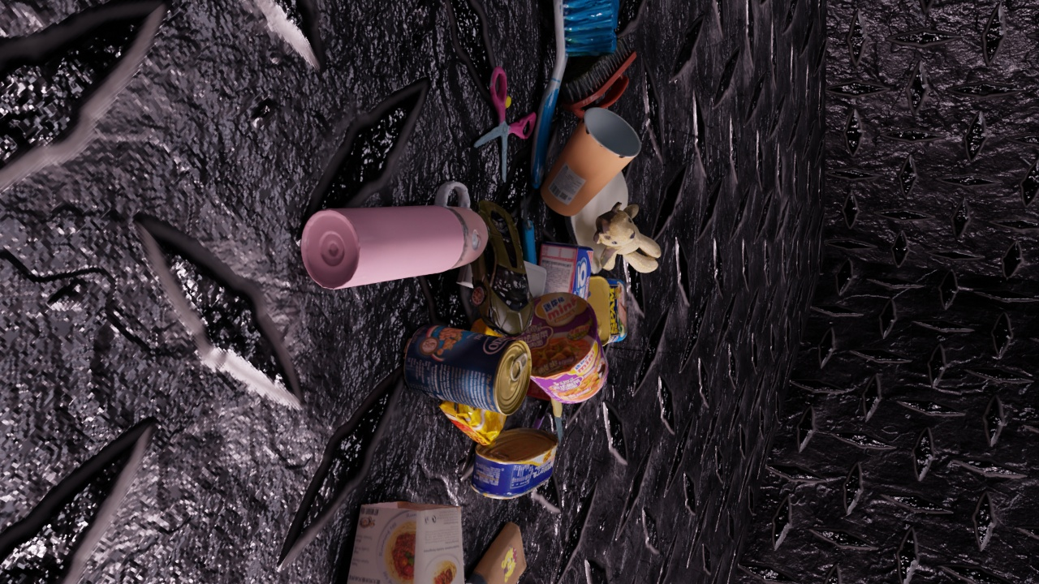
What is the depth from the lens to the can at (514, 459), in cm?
92.1
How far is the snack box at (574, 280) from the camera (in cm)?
98.8
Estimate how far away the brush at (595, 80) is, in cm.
97.9
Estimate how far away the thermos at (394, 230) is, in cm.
67.6
